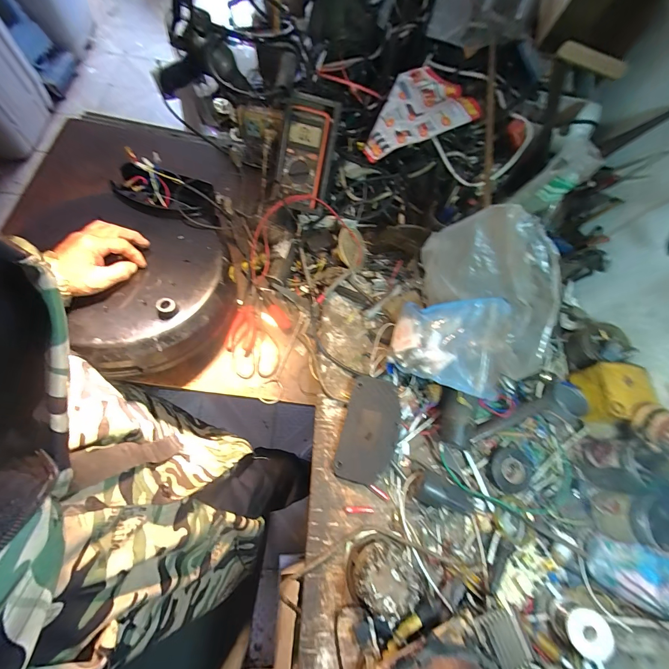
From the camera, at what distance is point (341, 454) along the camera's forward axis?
0.539m

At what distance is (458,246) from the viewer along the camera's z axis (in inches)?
20.88

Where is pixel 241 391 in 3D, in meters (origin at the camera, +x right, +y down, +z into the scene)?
(-0.169, 0.103, 0.593)

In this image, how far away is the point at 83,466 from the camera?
325 millimetres

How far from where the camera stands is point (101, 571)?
32.5 cm

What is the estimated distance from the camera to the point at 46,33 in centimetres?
166.4

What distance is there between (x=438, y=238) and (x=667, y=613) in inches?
23.68

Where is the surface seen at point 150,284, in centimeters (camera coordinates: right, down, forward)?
(-29.6, -8.0, 52.2)

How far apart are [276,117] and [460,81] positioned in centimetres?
36.1

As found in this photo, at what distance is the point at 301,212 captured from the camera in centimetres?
68.0

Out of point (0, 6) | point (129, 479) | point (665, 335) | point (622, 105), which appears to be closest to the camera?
point (129, 479)

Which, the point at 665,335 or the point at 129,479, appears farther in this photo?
the point at 665,335

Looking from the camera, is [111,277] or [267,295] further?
[267,295]

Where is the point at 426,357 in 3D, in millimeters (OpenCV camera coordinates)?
(153, 39, 545)

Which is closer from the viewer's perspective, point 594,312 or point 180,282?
point 180,282

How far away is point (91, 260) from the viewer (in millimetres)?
461

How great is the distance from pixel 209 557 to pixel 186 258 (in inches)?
18.75

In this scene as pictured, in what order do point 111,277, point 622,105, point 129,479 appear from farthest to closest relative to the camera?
point 622,105
point 111,277
point 129,479

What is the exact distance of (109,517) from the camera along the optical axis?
341mm

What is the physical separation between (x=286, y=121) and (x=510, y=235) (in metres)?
0.453

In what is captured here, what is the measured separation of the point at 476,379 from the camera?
487 mm

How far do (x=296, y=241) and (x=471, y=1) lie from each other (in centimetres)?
52.0

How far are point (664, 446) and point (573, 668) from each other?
335 mm
